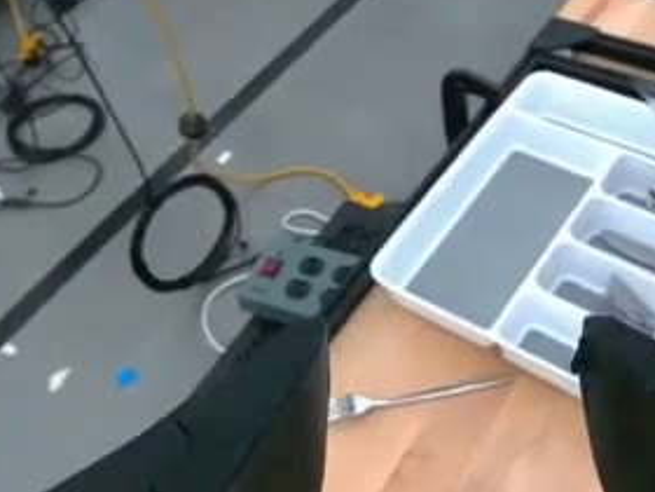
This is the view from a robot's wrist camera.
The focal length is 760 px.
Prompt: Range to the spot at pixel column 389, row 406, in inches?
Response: 24.7 inches

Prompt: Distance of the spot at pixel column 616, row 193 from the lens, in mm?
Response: 688 millimetres

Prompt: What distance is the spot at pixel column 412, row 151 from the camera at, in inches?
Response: 77.0 inches

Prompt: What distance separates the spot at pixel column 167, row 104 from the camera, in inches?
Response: 90.1 inches

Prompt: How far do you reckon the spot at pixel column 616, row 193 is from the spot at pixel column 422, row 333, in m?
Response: 0.226 metres

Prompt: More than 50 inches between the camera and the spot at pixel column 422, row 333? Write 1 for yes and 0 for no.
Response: 0

